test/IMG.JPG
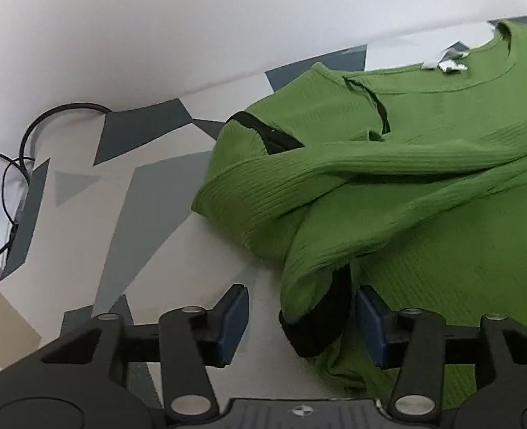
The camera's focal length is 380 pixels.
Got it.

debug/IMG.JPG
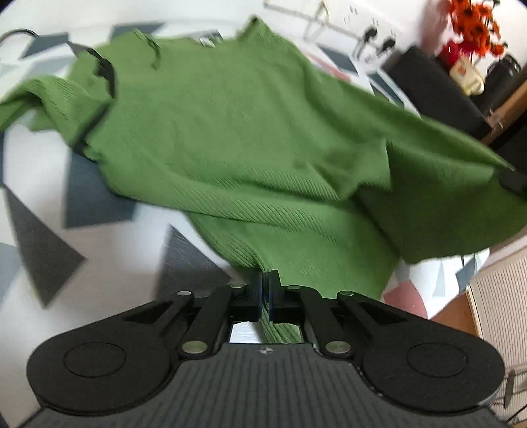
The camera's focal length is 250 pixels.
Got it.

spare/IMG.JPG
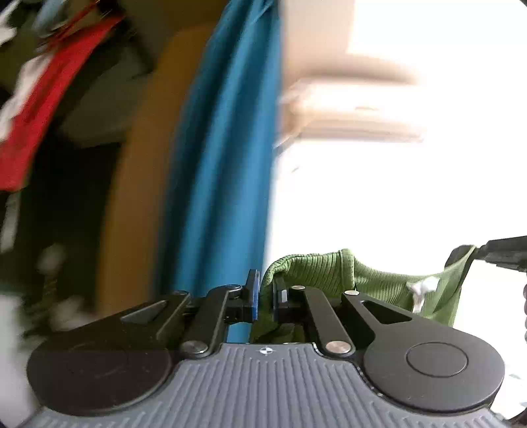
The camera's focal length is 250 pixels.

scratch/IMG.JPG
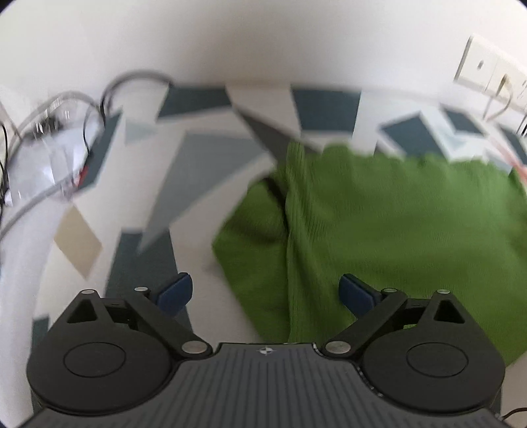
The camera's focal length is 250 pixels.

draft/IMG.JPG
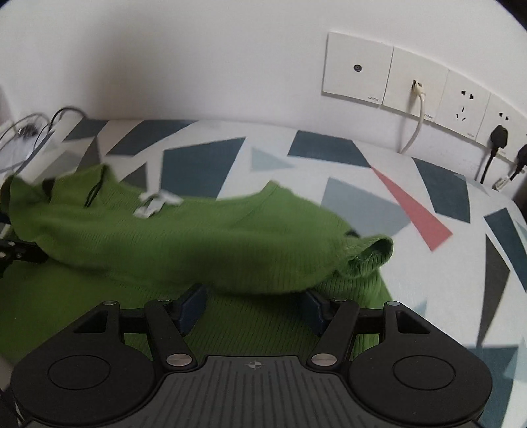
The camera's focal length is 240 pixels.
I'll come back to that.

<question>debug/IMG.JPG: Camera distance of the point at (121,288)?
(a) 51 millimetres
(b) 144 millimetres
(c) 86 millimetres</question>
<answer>b</answer>
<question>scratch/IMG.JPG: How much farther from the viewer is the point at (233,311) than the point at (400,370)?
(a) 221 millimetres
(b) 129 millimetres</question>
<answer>b</answer>
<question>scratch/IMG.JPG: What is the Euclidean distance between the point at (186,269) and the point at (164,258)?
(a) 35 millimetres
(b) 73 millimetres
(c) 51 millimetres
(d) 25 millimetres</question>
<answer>d</answer>
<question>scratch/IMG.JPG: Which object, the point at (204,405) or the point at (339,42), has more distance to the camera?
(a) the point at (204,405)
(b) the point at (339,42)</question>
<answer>b</answer>
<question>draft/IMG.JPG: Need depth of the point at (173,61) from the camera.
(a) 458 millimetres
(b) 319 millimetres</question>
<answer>b</answer>
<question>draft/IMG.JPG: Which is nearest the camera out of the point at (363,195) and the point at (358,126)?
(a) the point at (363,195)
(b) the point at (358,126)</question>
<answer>a</answer>
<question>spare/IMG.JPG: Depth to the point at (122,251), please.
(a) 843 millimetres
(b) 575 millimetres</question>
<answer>b</answer>
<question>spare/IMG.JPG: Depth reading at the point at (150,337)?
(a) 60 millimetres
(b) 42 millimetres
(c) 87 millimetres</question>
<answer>a</answer>
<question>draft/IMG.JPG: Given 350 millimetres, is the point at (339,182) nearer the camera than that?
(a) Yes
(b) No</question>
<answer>a</answer>
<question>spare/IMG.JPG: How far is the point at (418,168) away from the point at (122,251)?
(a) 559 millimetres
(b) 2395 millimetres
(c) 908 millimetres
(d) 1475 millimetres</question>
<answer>d</answer>
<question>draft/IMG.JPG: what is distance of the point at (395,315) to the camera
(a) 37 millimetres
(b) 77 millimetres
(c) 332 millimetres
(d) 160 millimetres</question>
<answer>b</answer>
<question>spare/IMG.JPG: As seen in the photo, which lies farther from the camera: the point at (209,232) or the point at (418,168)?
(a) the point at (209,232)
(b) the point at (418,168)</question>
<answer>b</answer>
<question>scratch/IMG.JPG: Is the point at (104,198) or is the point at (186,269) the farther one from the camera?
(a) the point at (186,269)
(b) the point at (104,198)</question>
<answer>b</answer>
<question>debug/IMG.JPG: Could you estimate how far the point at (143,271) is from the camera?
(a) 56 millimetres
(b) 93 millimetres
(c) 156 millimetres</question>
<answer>c</answer>
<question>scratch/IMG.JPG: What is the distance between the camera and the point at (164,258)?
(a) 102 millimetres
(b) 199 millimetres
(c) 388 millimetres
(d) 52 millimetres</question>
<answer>b</answer>
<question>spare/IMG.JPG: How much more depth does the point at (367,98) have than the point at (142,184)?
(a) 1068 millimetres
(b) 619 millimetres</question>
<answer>b</answer>
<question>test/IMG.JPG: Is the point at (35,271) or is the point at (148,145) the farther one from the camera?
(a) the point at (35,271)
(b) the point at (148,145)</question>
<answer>b</answer>
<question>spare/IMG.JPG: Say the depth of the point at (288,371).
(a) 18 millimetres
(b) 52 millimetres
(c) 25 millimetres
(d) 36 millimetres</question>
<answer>b</answer>
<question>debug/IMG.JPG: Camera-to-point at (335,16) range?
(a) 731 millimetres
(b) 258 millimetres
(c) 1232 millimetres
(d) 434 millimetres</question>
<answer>d</answer>
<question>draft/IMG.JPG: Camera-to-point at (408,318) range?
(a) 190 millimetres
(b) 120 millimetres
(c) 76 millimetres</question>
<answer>c</answer>
